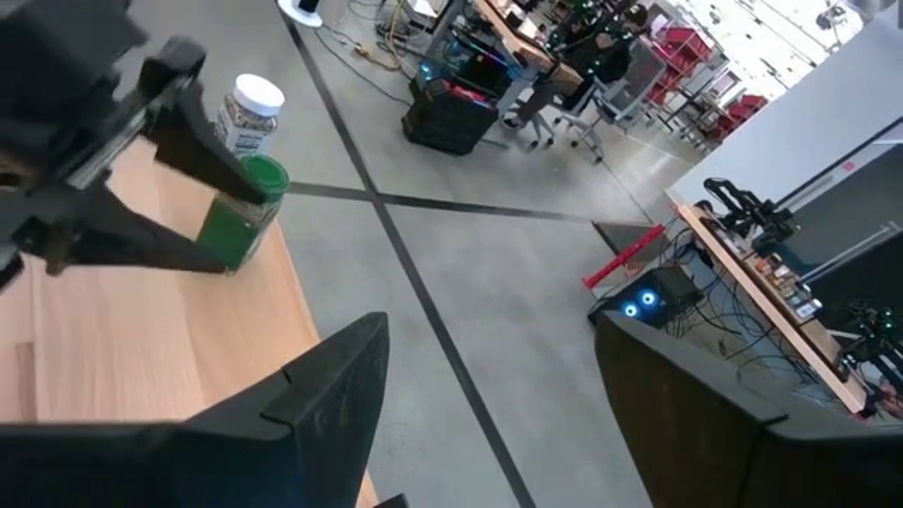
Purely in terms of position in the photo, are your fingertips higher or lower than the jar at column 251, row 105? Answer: Lower
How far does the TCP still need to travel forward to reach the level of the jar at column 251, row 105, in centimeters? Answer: About 34.7 cm
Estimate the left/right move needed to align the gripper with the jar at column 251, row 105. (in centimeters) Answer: Left: 19.5 cm
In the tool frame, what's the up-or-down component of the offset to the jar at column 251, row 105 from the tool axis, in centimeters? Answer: Up: 3.5 cm
